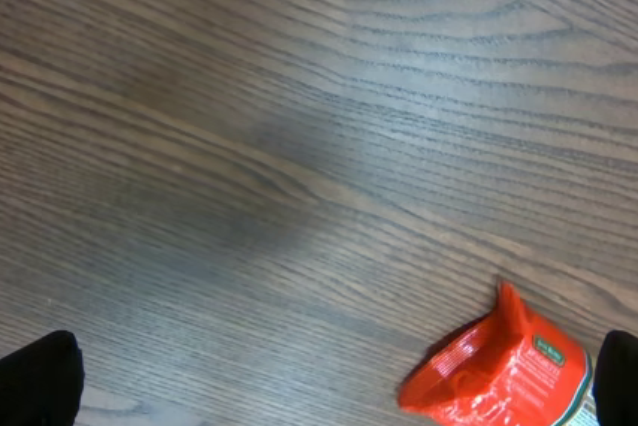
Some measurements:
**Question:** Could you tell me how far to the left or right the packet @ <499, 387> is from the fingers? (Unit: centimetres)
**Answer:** right: 9.4 cm

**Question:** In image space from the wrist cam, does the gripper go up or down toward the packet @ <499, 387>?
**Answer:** down

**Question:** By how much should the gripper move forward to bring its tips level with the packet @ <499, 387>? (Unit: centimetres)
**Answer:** 12.0 cm

